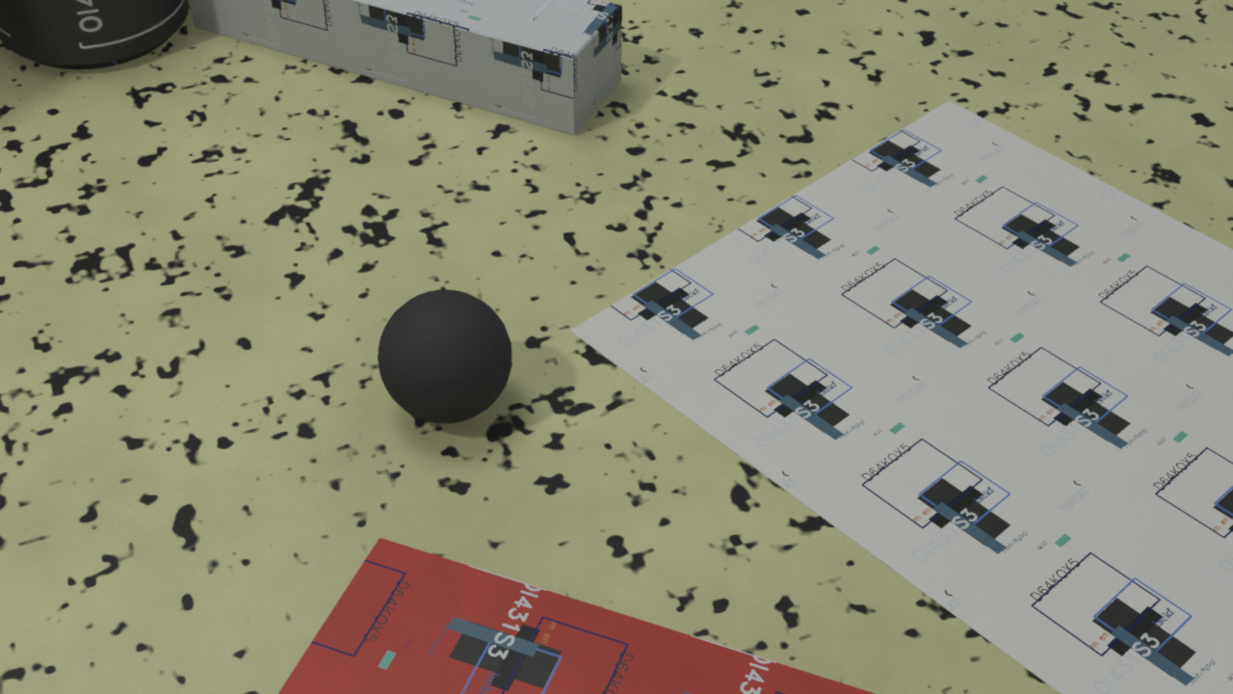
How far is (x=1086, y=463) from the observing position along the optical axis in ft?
1.671

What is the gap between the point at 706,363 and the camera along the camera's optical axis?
54.1cm

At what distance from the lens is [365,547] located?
48.1 cm

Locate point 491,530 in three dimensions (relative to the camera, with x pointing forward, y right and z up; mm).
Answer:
(486, -38, -56)

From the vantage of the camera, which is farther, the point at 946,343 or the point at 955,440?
the point at 946,343

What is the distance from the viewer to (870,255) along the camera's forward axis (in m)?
0.585

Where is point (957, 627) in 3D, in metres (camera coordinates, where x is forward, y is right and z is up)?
(0.461, 0.098, -0.081)

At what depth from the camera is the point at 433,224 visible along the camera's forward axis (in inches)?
23.48

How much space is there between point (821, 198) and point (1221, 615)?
0.221 meters

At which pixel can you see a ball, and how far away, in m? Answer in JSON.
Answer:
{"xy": [445, 357], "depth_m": 0.490}

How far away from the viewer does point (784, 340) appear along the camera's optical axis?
1.806ft

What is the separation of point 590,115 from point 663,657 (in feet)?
0.928

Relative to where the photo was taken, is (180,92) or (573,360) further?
(180,92)

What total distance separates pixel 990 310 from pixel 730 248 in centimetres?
9.6

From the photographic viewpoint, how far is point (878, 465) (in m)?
0.508

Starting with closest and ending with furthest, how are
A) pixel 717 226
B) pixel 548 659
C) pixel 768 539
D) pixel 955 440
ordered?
pixel 548 659 → pixel 768 539 → pixel 955 440 → pixel 717 226

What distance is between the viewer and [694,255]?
1.915ft

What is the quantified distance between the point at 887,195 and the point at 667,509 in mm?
183
